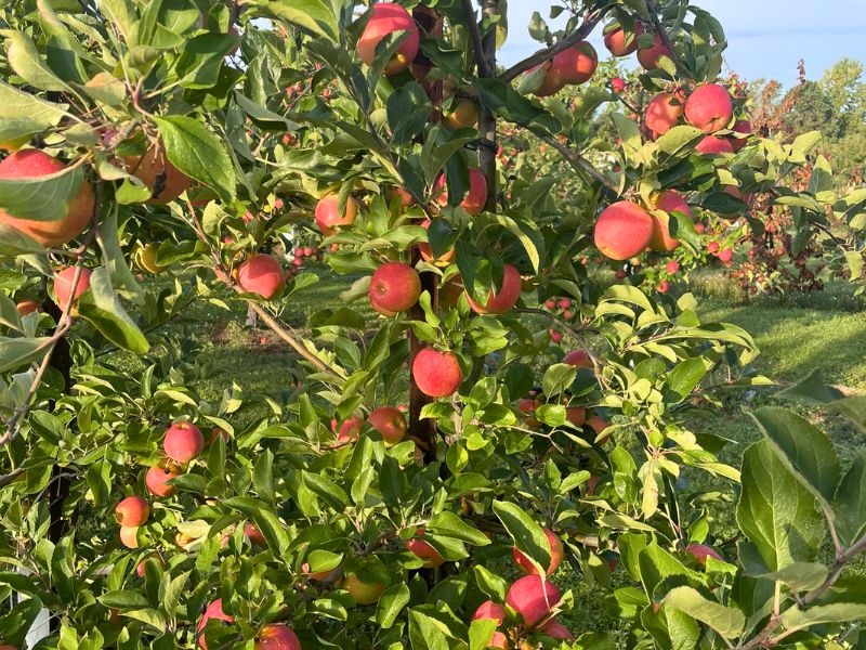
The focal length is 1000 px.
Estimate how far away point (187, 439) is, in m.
1.369
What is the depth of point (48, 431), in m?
1.386
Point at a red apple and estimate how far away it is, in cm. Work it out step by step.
Position in the image: (622, 230)
Opposite edges: (601, 251), (643, 209)
Apparent size = sqrt((643 - 601)**2 + (251 - 209)**2) = 59 px
True size ~ 7.2 cm
Depth = focal length * true size / apparent size = 1000 * 7.2 / 59 = 122.0 cm
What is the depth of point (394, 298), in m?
1.220
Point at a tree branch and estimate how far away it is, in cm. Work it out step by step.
Position in the image: (556, 47)
Opposite edges: (501, 80), (613, 7)
Apparent size = sqrt((613 - 501)**2 + (80 - 7)**2) = 134 px
True size ~ 17.6 cm
Depth = focal length * true size / apparent size = 1000 * 17.6 / 134 = 131.3 cm
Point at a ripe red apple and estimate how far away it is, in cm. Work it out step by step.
Position in the image: (158, 173)
Opposite edges: (123, 156), (180, 194)
Apparent size = sqrt((180 - 123)**2 + (194 - 156)**2) = 69 px
True size ~ 5.7 cm
Depth = focal length * true size / apparent size = 1000 * 5.7 / 69 = 82.6 cm
